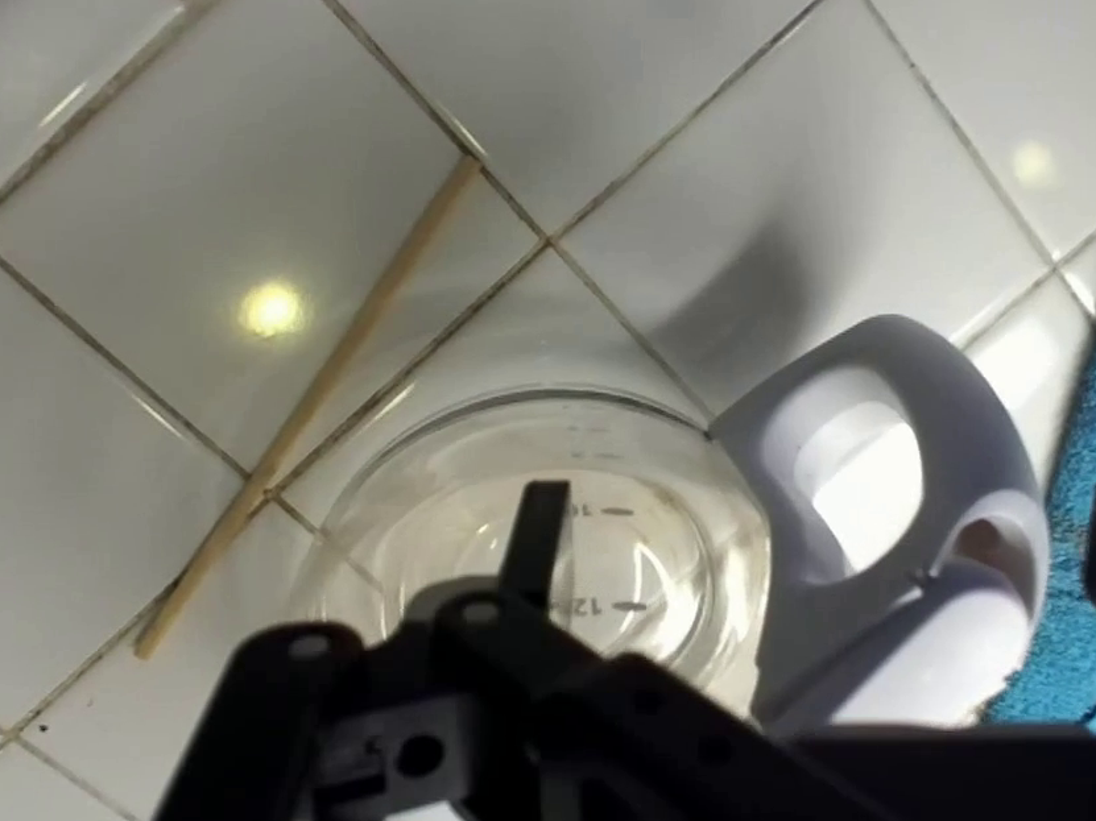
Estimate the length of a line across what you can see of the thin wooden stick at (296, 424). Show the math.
Real span ≈ 18.0 cm
Opposite edges: (141, 658), (474, 159)
Span in the image = √((474 − 141)² + (658 − 159)²) = 600 px
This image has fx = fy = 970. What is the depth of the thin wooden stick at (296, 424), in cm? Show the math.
Distance from the camera = focal length × real span / span in the image = 970 × 18.0 / 600 = 29.1 cm
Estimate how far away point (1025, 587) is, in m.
0.18
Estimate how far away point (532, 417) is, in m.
0.29
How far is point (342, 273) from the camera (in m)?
0.27
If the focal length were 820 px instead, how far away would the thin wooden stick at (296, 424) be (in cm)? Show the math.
Distance from the camera = focal length × real span / span in the image = 820 × 18.0 / 600 = 24.6 cm
